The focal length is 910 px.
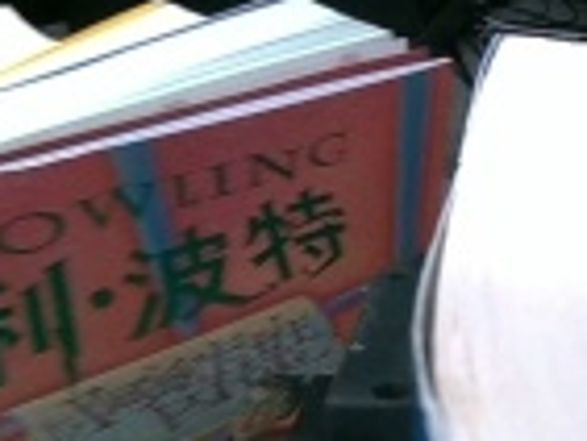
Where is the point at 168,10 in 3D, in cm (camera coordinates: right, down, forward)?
(-2.9, -5.2, 24.0)

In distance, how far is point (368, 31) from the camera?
22.2 cm

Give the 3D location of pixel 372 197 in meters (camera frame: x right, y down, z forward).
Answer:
(0.019, -0.005, 0.216)

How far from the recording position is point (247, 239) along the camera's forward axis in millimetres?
206

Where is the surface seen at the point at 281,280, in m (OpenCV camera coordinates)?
(-0.002, 0.014, 0.217)

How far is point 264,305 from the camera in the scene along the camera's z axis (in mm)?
218

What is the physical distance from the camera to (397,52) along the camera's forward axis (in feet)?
0.693

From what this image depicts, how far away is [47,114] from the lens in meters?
0.194

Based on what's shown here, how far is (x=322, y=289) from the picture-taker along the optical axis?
0.225 m

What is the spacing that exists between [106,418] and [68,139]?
0.065 m

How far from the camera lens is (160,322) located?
206 millimetres

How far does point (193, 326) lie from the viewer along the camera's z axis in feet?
0.694

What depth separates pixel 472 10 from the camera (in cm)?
184.3

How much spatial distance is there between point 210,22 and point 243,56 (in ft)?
0.071
